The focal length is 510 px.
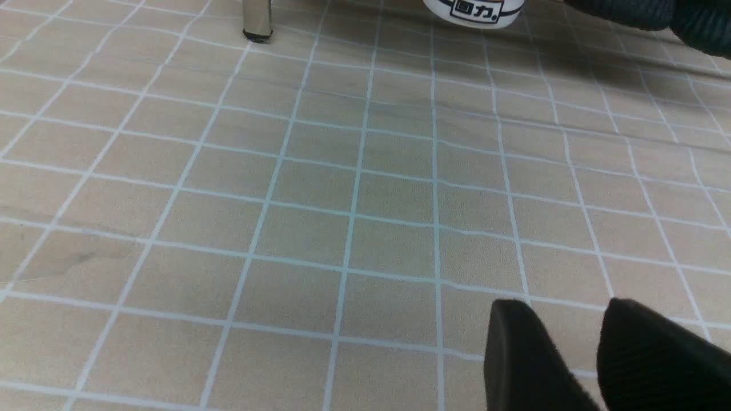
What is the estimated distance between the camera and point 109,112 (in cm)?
31.9

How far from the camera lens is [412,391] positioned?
22.2 cm

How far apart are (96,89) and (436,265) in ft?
0.799

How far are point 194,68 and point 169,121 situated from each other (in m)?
0.063

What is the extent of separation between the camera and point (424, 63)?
1.375 feet

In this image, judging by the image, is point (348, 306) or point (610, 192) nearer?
point (348, 306)

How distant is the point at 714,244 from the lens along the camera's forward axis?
1.049 ft

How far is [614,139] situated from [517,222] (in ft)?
0.443

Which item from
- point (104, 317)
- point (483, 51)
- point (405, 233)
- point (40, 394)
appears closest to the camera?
point (40, 394)

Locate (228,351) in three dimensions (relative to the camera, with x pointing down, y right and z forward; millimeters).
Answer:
(60, -60, 223)

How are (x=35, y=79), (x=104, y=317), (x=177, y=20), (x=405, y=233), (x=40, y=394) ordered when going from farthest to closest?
(x=177, y=20)
(x=35, y=79)
(x=405, y=233)
(x=104, y=317)
(x=40, y=394)

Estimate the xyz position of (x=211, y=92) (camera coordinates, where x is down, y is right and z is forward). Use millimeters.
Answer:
(-81, -106, 350)

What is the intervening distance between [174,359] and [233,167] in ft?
0.403

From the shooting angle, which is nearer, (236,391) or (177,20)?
(236,391)

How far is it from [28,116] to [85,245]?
0.373 feet

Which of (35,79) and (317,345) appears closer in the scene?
(317,345)

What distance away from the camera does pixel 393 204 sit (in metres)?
0.301

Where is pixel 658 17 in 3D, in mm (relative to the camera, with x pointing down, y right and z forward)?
(-128, 192, 342)

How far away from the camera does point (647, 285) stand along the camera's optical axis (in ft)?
0.941

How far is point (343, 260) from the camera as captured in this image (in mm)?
267

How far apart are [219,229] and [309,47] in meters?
0.201

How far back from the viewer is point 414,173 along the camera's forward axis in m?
0.323

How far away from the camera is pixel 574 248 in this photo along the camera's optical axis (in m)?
0.299
